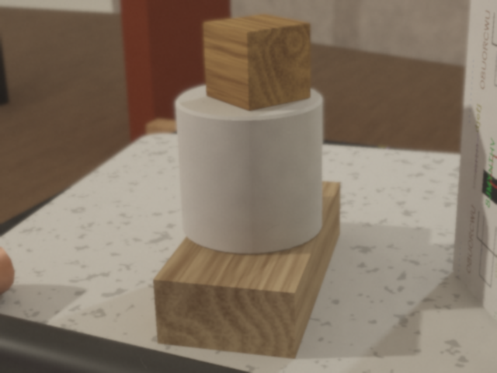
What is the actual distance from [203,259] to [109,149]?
2.518 m

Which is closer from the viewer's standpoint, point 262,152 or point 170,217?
point 262,152

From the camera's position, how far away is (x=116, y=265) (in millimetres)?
416

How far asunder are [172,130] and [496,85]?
2.031 m

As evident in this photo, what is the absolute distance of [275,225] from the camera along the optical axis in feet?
1.150

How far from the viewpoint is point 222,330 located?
33.6 cm

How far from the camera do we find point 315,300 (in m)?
0.375

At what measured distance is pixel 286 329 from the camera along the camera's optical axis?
1.078 ft

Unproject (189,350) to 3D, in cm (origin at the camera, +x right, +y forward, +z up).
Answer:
(-2.4, 34.1, -6.6)

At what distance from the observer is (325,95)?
3.426 meters

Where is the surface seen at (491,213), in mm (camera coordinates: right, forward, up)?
(101, 351, -11)

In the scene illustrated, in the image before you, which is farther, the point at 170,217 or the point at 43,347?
the point at 170,217

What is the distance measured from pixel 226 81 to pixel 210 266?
0.250 ft

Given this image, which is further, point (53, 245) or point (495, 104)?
point (53, 245)

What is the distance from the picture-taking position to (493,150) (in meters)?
0.344

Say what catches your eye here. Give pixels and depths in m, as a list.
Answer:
- block (257, 61): 0.335 m

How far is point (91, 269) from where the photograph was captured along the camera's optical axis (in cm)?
41.2

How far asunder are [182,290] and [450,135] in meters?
2.651
